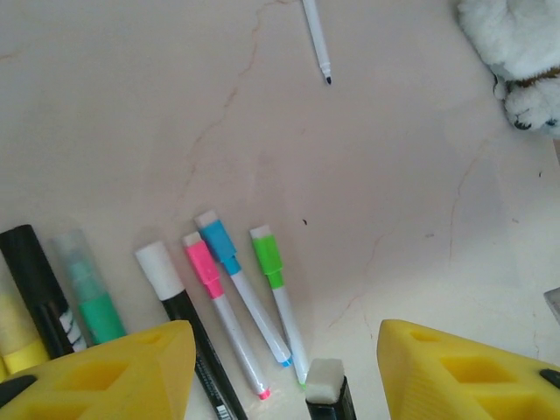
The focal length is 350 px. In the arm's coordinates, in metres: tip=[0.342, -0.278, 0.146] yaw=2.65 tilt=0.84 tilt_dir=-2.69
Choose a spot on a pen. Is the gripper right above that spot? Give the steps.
Pen: at (197, 251)
Spot straight below the gripper: (174, 309)
Gap right in the picture ≈ 0.013 m
Gap up in the picture ≈ 0.032 m
Picture right, in the arm's axes = (cos(yaw), sin(yaw)) = (cos(2.65), sin(2.65)) = (-0.882, 0.472)
Picture up, in the arm's axes = (-sin(yaw), cos(yaw)) = (-0.472, -0.882)
Move = gap right · picture right + gap up · picture up = 0.013 · (-0.882, 0.472) + 0.032 · (-0.472, -0.882) = (-0.027, -0.022) m
New position = tip + move = (0.342, -0.278) + (-0.027, -0.022) = (0.315, -0.300) m
Distance to move = √((-0.027)² + (-0.022)²) = 0.035 m
Lined up (within 0.02 m)? 0.035 ≥ 0.02, so no
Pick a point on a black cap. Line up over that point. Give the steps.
Black cap: at (20, 247)
Spot straight below the gripper: (174, 309)
Gap right in the picture ≈ -0.072 m
Gap up in the picture ≈ 0.032 m
Picture right, in the arm's axes = (cos(yaw), sin(yaw)) = (cos(2.65), sin(2.65)) = (-0.882, 0.472)
Picture up, in the arm's axes = (-sin(yaw), cos(yaw)) = (-0.472, -0.882)
Move = gap right · picture right + gap up · picture up = -0.072 · (-0.882, 0.472) + 0.032 · (-0.472, -0.882) = (0.048, -0.062) m
New position = tip + move = (0.342, -0.278) + (0.048, -0.062) = (0.390, -0.340) m
Distance to move = √(0.048² + (-0.062)²) = 0.078 m
Lined up already (within 0.02 m)? 0.078 ≥ 0.02, so no
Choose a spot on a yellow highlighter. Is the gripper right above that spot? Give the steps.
Yellow highlighter: at (22, 349)
Spot straight below the gripper: (174, 309)
Gap right in the picture ≈ -0.066 m
Gap up in the picture ≈ -0.014 m
Picture right, in the arm's axes = (cos(yaw), sin(yaw)) = (cos(2.65), sin(2.65)) = (-0.882, 0.472)
Picture up, in the arm's axes = (-sin(yaw), cos(yaw)) = (-0.472, -0.882)
Move = gap right · picture right + gap up · picture up = -0.066 · (-0.882, 0.472) + (-0.014) · (-0.472, -0.882) = (0.065, -0.019) m
New position = tip + move = (0.342, -0.278) + (0.065, -0.019) = (0.407, -0.297) m
Distance to move = √(0.065² + (-0.019)²) = 0.068 m
Lined up (within 0.02 m)? 0.068 ≥ 0.02, so no
